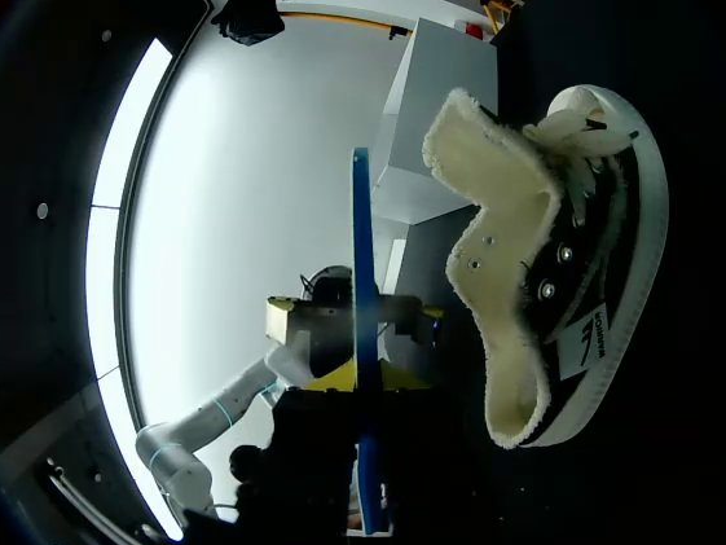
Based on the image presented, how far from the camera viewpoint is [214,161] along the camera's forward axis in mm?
1445

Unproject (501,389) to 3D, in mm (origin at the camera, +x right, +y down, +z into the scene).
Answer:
(93, 79, 154)

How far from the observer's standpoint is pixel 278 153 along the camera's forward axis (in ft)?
4.82

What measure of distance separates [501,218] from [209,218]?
5.679 feet

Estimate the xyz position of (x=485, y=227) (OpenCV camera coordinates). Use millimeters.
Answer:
(76, -28, 155)

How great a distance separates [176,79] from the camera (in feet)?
4.34

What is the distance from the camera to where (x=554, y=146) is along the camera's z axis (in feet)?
0.32

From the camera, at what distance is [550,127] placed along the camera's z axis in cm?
9.5

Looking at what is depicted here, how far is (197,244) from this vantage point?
150.5 centimetres

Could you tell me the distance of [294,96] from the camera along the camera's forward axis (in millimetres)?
1407

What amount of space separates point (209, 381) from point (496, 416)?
199.8 cm

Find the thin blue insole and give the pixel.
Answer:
[359, 216]

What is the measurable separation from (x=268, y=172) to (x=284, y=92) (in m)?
0.55

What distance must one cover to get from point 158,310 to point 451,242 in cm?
198.4

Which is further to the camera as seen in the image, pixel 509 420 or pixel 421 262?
pixel 421 262

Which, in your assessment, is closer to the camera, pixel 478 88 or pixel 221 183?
pixel 478 88

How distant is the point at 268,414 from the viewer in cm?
163.2

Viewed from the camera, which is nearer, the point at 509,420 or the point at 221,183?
the point at 509,420
